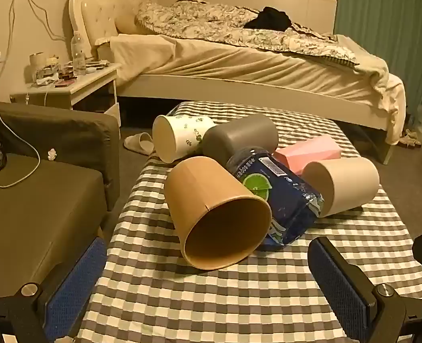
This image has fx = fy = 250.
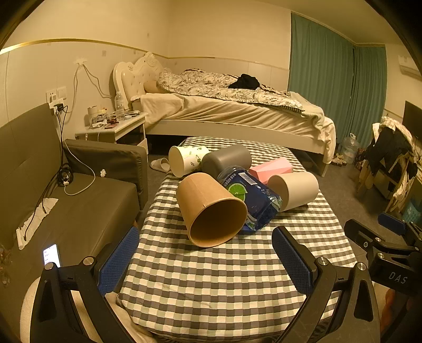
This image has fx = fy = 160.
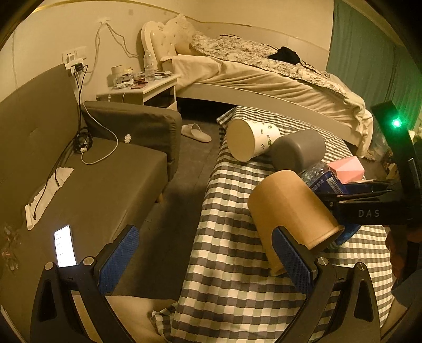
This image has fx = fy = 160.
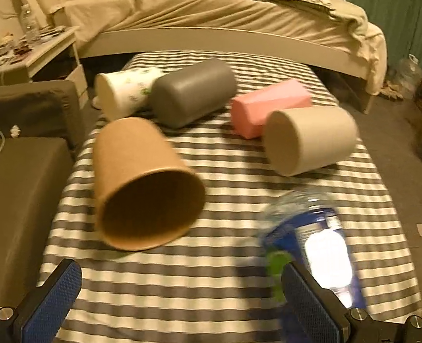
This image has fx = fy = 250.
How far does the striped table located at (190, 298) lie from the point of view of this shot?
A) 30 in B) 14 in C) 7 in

C)

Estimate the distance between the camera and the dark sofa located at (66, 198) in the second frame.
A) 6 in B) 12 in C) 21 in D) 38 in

C)

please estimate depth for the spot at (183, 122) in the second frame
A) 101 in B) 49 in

B)

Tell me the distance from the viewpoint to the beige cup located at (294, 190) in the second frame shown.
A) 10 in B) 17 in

A)

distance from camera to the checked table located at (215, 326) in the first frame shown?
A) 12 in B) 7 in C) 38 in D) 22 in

B)

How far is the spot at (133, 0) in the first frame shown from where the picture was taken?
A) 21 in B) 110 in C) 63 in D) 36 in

C)

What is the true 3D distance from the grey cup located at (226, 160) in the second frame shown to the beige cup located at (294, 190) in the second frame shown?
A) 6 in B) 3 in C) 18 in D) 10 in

A)

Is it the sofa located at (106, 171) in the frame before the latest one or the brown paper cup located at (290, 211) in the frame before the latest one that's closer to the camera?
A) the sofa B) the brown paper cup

B)

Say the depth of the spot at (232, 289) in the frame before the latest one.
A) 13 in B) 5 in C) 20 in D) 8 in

B)

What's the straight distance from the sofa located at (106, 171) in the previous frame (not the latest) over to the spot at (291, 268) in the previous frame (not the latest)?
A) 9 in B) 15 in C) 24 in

C)

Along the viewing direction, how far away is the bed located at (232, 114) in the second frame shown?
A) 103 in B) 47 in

B)

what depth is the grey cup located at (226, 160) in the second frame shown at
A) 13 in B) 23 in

A)

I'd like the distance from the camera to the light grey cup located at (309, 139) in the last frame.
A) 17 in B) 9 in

B)

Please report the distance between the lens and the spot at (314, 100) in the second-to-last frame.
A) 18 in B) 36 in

B)

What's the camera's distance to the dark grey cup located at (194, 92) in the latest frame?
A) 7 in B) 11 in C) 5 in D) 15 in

B)

